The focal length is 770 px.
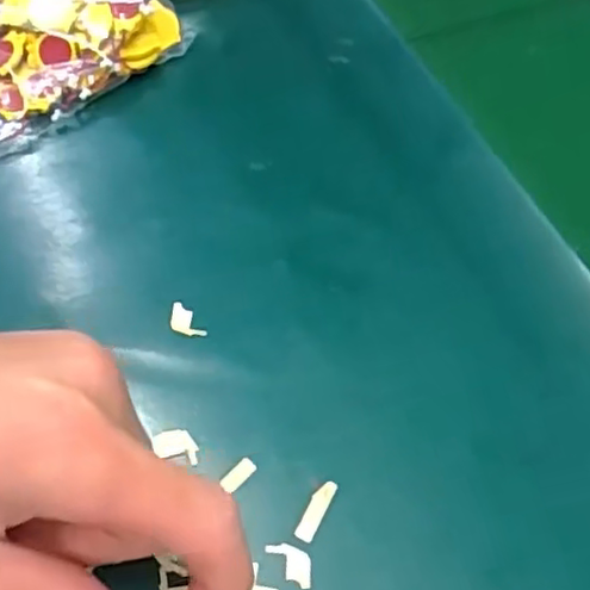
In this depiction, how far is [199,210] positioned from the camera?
1.069 ft

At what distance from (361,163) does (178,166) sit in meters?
0.08

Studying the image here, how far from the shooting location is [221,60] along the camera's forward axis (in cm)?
38.2

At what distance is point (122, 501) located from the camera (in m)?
0.17

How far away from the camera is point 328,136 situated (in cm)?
34.9

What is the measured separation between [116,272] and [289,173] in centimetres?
8.8

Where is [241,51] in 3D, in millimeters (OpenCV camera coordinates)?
(-28, -122, 384)

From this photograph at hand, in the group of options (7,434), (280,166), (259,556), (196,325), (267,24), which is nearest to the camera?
(7,434)

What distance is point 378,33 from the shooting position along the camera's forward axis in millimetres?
380

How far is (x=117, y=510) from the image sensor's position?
175 millimetres

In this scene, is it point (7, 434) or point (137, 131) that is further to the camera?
point (137, 131)

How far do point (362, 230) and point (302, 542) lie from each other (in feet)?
0.43

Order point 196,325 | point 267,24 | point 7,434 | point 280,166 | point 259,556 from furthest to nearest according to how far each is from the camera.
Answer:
point 267,24 → point 280,166 → point 196,325 → point 259,556 → point 7,434

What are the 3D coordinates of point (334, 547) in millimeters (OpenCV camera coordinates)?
(12, 82, 256)

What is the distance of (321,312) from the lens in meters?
0.30

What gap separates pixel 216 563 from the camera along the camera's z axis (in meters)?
0.19

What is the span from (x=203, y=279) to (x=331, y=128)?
98 mm

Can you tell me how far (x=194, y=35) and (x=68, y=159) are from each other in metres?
0.09

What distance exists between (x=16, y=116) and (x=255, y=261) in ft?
0.44

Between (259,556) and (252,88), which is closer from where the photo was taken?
(259,556)

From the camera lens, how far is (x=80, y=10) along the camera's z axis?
1.140 feet

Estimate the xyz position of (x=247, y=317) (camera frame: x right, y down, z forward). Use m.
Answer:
(-0.019, 0.009, 0.300)

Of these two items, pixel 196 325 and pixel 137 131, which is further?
pixel 137 131
